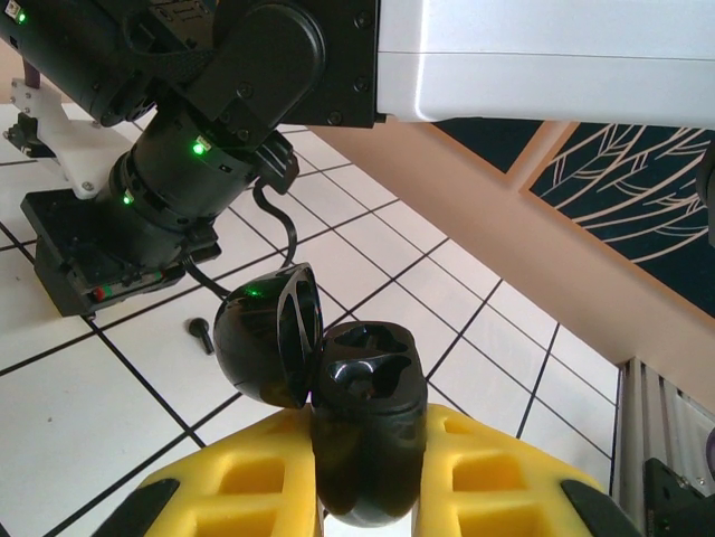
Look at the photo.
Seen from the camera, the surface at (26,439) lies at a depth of 246mm.
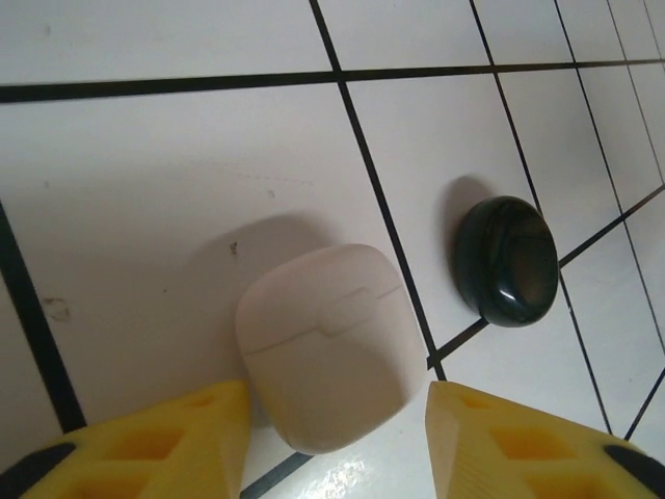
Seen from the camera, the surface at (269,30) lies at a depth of 122mm.
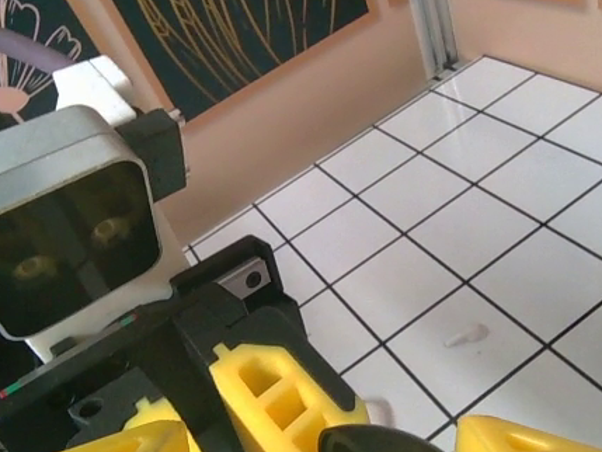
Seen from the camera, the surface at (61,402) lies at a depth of 147mm.
